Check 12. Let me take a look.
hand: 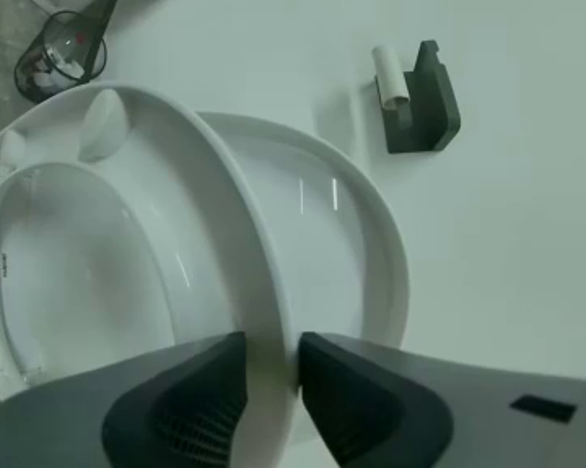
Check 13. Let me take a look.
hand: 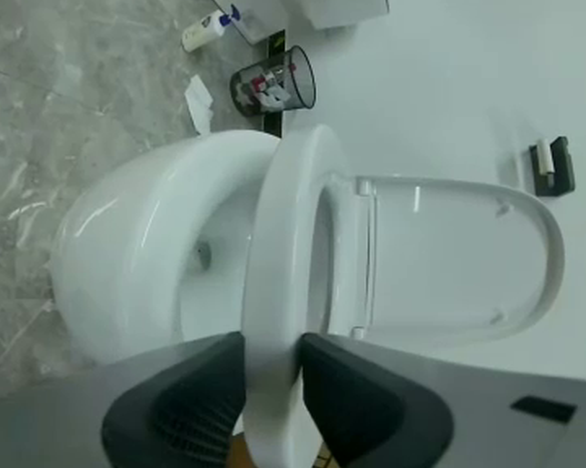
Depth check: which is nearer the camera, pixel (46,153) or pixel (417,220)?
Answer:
pixel (46,153)
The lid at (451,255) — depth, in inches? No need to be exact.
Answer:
22
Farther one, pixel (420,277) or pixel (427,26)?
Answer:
pixel (427,26)
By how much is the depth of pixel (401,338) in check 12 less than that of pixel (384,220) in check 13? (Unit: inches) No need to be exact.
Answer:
14
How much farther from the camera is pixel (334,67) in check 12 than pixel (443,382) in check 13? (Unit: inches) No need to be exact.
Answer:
16
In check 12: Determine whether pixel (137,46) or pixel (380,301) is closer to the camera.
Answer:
pixel (380,301)
